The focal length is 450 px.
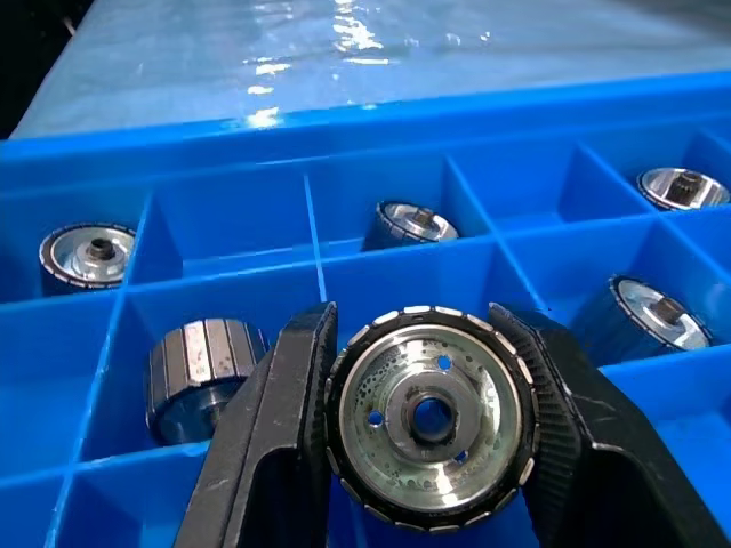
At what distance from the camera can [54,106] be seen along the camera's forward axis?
29.5cm

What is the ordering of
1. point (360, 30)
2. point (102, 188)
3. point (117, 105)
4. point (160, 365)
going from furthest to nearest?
point (360, 30), point (117, 105), point (102, 188), point (160, 365)

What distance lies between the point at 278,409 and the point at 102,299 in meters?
0.083

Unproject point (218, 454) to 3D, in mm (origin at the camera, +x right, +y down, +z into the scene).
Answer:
(-19, 25, 61)

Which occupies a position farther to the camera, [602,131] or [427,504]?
[602,131]

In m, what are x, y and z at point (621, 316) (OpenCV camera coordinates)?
(0.077, 0.012, 0.129)

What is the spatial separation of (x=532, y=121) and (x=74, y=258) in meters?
0.158

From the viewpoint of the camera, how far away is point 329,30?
0.391 m

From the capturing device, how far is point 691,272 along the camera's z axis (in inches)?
5.33

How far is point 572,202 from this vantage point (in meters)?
0.177

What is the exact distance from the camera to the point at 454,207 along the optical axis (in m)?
0.160

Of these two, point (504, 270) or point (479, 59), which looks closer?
point (504, 270)

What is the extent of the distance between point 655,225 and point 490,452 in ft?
0.367

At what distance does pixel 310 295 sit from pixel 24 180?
0.096 metres

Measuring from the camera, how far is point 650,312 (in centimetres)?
13.2

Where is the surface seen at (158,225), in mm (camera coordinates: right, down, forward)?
(-66, -16, 149)

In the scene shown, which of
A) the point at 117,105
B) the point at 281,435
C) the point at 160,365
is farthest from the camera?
the point at 117,105

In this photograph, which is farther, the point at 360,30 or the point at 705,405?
the point at 360,30

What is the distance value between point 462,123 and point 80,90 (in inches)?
11.44

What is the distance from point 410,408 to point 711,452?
0.109 m

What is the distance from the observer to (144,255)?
0.137 meters

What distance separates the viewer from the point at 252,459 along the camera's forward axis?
5.9 centimetres

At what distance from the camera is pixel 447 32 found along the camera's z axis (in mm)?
383
